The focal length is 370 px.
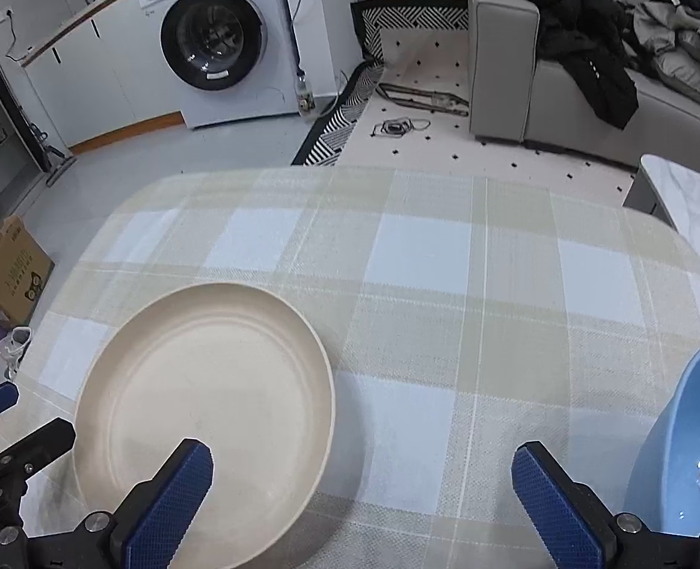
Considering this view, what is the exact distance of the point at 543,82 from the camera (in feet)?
2.943

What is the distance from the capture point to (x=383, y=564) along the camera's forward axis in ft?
0.491

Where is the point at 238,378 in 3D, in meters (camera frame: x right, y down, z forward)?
(-0.073, 0.059, 0.227)

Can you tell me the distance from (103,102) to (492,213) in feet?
7.262

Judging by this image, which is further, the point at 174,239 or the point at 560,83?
the point at 560,83

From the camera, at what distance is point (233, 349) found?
0.240 metres

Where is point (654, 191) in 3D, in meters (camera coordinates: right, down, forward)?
(0.498, -0.181, 0.445)

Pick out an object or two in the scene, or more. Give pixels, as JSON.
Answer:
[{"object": "cream plate", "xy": [203, 432]}]

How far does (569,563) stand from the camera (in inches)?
2.20

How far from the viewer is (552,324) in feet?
0.727

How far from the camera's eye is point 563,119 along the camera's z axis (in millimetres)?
966

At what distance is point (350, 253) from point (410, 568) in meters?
0.216

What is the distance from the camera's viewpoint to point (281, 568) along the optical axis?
0.153 m

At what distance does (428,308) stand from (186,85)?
5.497 feet

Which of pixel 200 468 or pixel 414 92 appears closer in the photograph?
pixel 200 468

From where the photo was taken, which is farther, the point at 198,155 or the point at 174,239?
the point at 198,155

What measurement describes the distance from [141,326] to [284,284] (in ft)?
0.389

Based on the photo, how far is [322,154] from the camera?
3.982 ft
